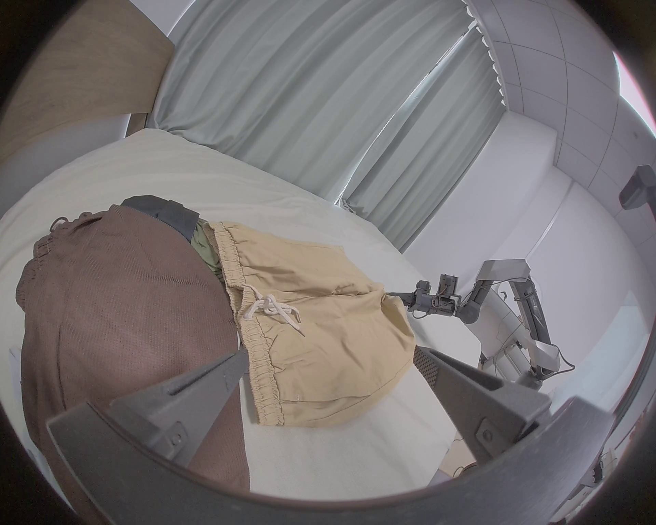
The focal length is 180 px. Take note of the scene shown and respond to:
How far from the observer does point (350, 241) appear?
0.835 metres

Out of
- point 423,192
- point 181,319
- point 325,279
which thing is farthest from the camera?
point 423,192

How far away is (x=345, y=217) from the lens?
1257mm

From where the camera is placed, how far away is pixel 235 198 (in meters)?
0.500

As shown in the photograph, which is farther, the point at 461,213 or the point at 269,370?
the point at 461,213

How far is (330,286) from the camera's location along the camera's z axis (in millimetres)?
355

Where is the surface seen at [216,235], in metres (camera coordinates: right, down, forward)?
(-0.177, -0.043, 0.252)

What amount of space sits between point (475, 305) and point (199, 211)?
747mm

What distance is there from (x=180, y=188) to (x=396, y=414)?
69.4cm

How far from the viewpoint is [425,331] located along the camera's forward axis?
1.826 feet

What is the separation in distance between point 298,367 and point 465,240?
246.4cm

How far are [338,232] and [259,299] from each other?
646 millimetres

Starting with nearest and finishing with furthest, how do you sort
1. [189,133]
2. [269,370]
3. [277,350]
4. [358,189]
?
1. [269,370]
2. [277,350]
3. [189,133]
4. [358,189]

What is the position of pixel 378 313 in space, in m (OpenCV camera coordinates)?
(0.138, 0.142, 0.467)

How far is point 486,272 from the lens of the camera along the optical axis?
396mm

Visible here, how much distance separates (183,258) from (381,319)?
1.502 ft

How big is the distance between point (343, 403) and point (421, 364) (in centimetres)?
18.4

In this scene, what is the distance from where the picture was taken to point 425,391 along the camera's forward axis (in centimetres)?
31.8

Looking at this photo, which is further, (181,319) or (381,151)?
(381,151)

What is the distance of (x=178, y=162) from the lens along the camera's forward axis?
0.455 meters

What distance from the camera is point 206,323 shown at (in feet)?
0.571

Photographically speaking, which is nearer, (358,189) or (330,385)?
(330,385)

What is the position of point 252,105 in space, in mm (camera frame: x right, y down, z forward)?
(-426, -886, 746)
